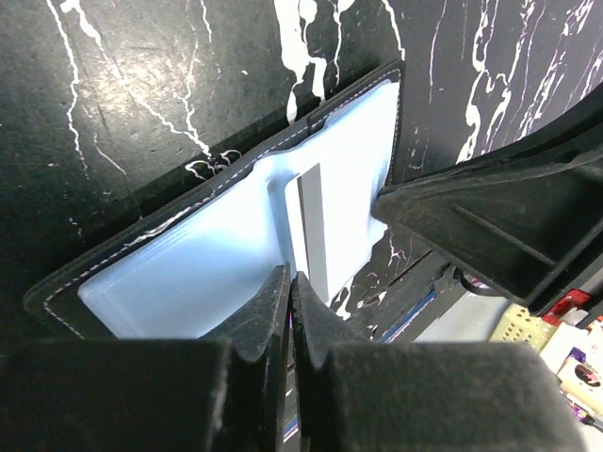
Question: Is the card holder at (208, 265) located at the right of the gripper, in this picture? Answer yes or no.
Answer: no

